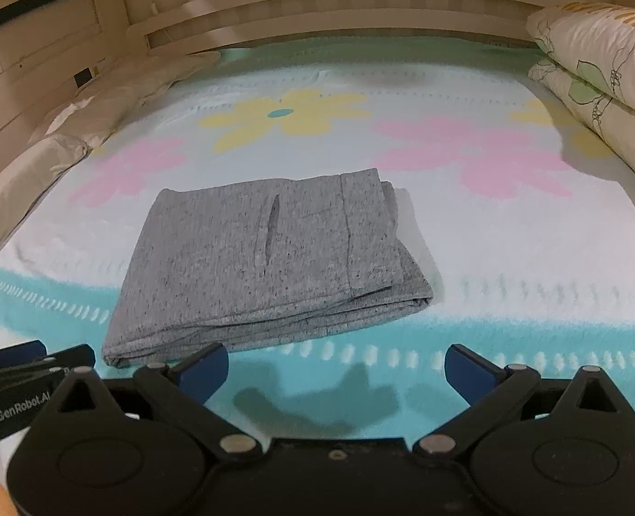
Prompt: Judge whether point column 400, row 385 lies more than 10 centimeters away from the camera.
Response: Yes.

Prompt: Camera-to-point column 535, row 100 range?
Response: 54.0 centimeters.

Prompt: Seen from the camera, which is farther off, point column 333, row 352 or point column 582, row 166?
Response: Point column 582, row 166.

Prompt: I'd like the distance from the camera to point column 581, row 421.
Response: 5.0 centimeters.

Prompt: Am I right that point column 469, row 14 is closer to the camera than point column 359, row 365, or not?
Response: No.

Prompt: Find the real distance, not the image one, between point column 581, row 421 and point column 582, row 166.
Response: 49.9 centimeters.

